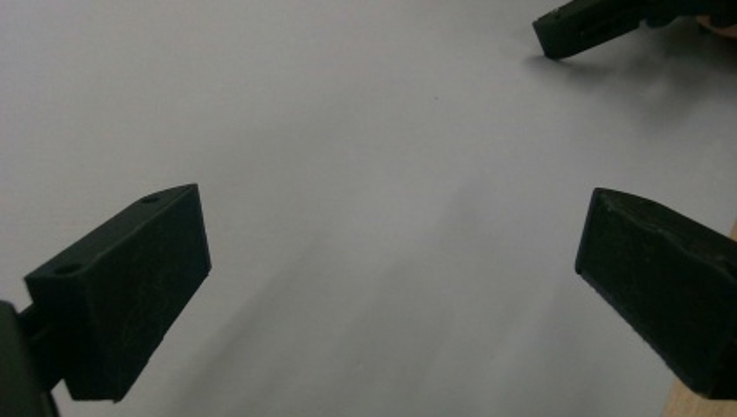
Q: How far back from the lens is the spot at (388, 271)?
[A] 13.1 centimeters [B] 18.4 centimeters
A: A
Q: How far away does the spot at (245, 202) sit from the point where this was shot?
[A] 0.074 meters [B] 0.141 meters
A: B
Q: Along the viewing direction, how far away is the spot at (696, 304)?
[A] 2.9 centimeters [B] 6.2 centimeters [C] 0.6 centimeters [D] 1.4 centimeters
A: B
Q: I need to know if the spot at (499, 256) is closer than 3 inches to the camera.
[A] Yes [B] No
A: B
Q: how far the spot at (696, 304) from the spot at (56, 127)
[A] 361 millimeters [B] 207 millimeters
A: B
